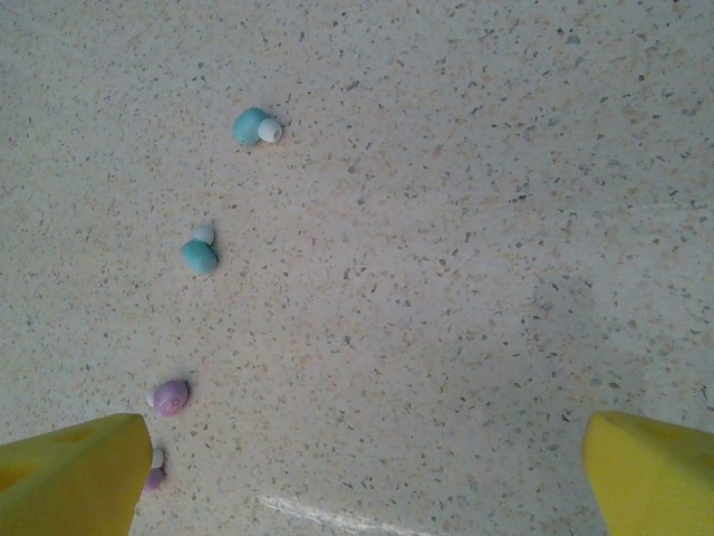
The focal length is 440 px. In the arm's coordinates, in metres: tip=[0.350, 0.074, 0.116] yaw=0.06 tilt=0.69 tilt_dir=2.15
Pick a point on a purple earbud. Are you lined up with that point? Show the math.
Purple earbud: at (167, 399)
Going straight down, the gripper lands at: (457, 380)
Gap right in the picture: about -0.156 m
Gap up in the picture: about -0.015 m
Picture right, in the arm's axes = (cos(yaw), sin(yaw)) = (cos(0.06), sin(0.06)) = (0.998, 0.060)
Picture up, in the arm's axes = (-sin(yaw), cos(yaw)) = (-0.060, 0.998)
Move = gap right * picture right + gap up * picture up = -0.156 * (0.998, 0.060) + (-0.015) * (-0.060, 0.998) = (-0.155, -0.024) m
New position = tip + move = (0.350, 0.074) + (-0.155, -0.024) = (0.195, 0.050) m
Distance to move = sqrt((-0.155)^2 + (-0.024)^2) = 0.157 m
Lined up (within 0.02 m)? 0.157 >= 0.02, so no
